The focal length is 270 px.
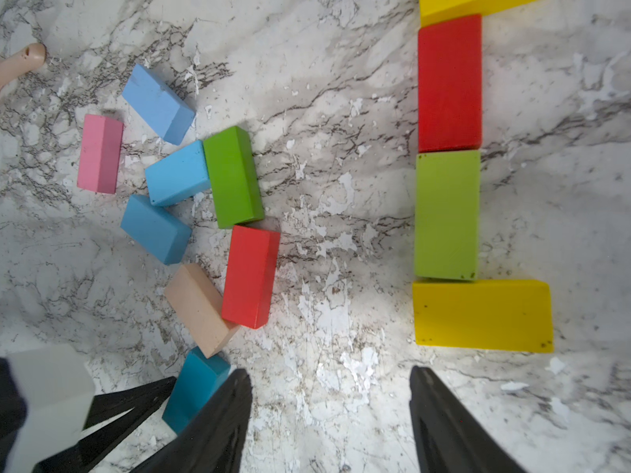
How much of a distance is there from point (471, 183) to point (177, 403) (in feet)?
0.775

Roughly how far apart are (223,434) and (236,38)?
22.6 cm

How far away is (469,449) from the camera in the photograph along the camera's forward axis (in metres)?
0.061

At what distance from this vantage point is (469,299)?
129mm

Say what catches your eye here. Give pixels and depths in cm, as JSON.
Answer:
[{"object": "yellow block", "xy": [480, 316], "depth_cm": 12.8}, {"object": "green block", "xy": [446, 215], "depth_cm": 13.3}]

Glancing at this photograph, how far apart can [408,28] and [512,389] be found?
0.195m

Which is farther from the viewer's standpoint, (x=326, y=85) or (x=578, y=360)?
(x=326, y=85)

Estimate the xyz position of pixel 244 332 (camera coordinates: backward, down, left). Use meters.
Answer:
(-0.195, 0.065, 0.051)

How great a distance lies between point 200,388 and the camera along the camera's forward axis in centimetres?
19.1

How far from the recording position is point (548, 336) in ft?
0.385

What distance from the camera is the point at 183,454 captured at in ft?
0.205

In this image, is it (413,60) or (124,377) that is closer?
(413,60)

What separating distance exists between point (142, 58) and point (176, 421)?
0.275 metres

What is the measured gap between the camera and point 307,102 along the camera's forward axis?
0.576 feet

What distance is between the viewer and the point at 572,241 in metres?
0.125

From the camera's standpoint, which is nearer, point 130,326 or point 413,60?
point 413,60

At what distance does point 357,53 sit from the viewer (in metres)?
0.163

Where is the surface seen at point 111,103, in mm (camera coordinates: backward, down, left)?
(-247, -113, 186)
